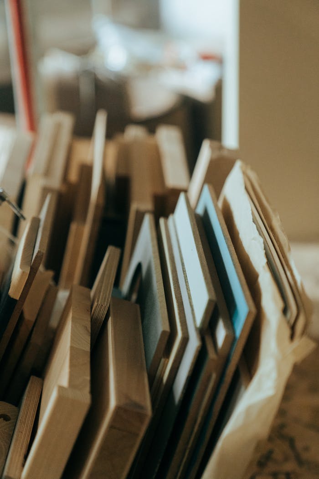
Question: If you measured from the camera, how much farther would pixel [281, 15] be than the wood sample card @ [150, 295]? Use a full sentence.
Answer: The camera's distance to pixel [281, 15] is greater than its distance to the wood sample card @ [150, 295] by 204 mm.

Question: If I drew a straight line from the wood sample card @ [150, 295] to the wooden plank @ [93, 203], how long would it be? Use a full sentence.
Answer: The segment joining the wood sample card @ [150, 295] and the wooden plank @ [93, 203] has a length of 186 mm.

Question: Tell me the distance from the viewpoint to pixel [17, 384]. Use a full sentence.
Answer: Relative to the camera, pixel [17, 384] sits at a depth of 611 mm.

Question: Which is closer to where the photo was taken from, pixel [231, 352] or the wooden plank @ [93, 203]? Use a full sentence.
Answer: Of pixel [231, 352] and the wooden plank @ [93, 203], nearest the camera position is pixel [231, 352].

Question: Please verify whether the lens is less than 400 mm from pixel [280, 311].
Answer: No

